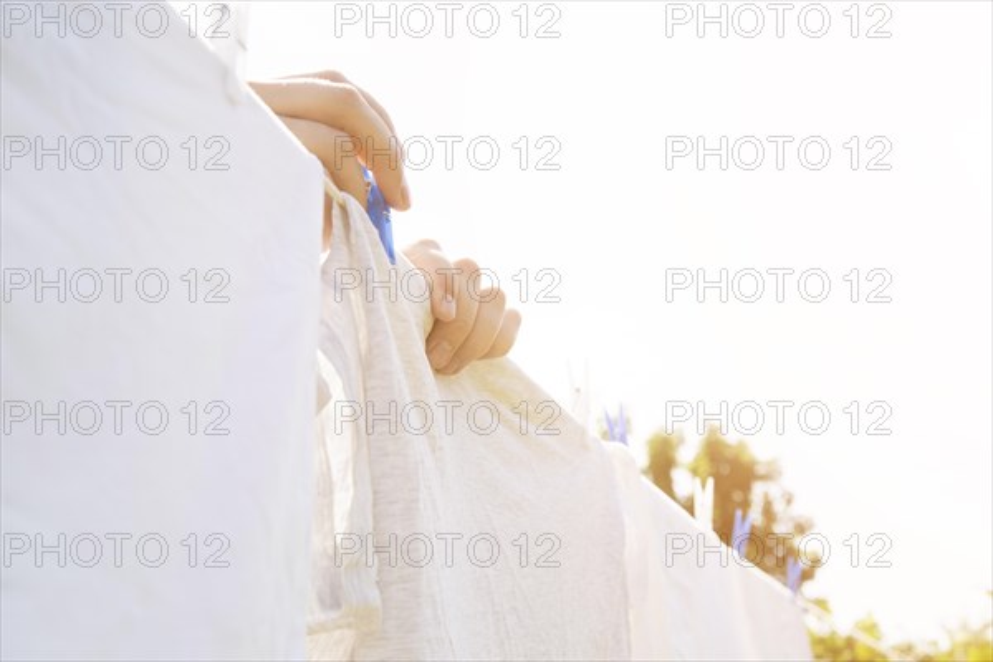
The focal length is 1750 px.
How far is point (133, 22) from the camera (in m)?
0.854
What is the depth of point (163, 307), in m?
0.851
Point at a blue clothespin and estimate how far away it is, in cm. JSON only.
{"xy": [379, 215], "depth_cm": 110.9}
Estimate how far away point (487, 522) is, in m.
1.198
